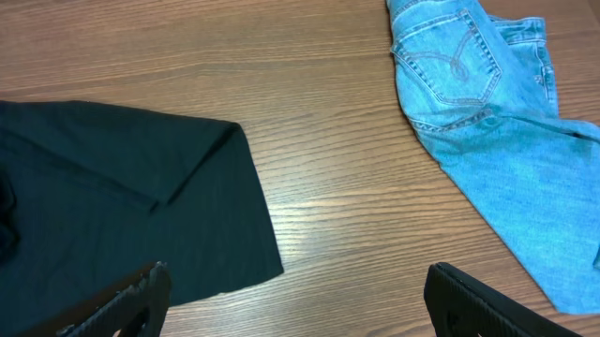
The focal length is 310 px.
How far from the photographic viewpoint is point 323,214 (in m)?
0.389

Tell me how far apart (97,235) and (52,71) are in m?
0.259

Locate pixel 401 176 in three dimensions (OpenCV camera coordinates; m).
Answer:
(0.140, 0.012, 0.407)

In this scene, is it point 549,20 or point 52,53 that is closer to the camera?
point 52,53

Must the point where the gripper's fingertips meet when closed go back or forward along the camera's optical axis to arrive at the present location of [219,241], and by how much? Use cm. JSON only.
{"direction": "forward", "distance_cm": 28.0}

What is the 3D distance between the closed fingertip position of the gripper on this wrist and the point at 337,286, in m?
0.294

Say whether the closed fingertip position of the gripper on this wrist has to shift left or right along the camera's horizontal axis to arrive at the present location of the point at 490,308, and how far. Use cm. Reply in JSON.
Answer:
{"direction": "right", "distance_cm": 4.2}

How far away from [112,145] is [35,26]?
10.02 inches

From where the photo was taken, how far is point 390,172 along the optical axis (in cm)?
40.8

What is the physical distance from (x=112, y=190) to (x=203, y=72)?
205mm

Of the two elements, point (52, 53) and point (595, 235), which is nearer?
point (595, 235)

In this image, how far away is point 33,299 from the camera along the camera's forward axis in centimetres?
34.8

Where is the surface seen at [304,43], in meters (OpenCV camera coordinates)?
(0.011, -0.190, 0.466)

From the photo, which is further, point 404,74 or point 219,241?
point 404,74

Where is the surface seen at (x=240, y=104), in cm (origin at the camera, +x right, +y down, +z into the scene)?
(-8.1, -8.9, 43.2)

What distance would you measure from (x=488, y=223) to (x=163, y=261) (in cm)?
41.1

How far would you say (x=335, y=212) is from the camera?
0.390m

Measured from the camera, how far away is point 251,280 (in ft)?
1.190

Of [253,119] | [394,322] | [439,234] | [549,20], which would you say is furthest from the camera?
[549,20]

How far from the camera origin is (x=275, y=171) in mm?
404

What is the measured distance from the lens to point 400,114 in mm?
434

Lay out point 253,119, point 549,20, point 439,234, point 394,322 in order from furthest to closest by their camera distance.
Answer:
point 549,20 → point 253,119 → point 439,234 → point 394,322

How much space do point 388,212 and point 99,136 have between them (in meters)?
0.388

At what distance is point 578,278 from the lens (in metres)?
0.364

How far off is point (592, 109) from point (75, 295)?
0.740 metres

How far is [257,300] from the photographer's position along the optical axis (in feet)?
1.170

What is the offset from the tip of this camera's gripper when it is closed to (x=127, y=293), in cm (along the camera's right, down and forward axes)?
(-4.0, -0.5, -2.3)
